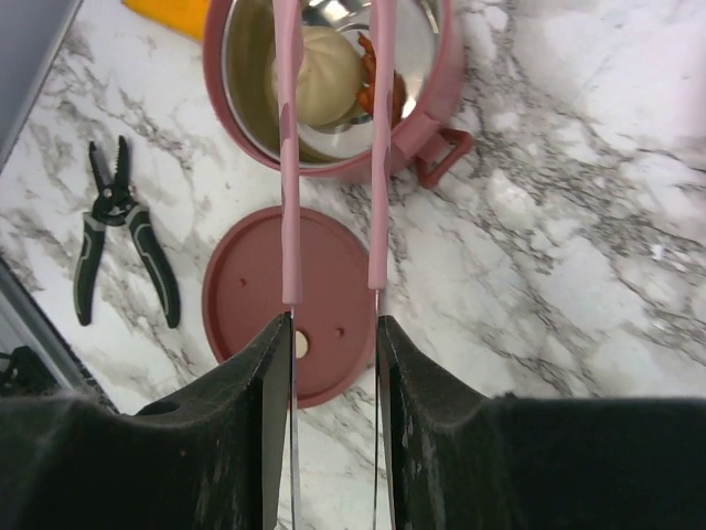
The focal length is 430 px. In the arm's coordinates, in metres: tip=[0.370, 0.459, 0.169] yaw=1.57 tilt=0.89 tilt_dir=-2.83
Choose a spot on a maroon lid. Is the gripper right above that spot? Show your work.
Maroon lid: at (334, 322)
Going straight down, the gripper lands at: (428, 288)
Error right in the image ≈ -0.066 m
Error up in the image ≈ -0.025 m
Image right, in the arm's axes = (cos(yaw), sin(yaw)) = (cos(1.57), sin(1.57)) = (0.001, 1.000)
Image up, in the arm's axes = (-sin(yaw), cos(yaw)) = (-1.000, 0.001)
Move = error right · image right + error up · image up = -0.066 · (0.001, 1.000) + (-0.025) · (-1.000, 0.001) = (0.025, -0.066) m
Goal = tip + move = (0.370, 0.459) + (0.025, -0.066) = (0.395, 0.393) m
Distance to move = √(0.025² + (-0.066)²) = 0.071 m
Lined up (within 0.02 m)? 0.071 ≥ 0.02, so no
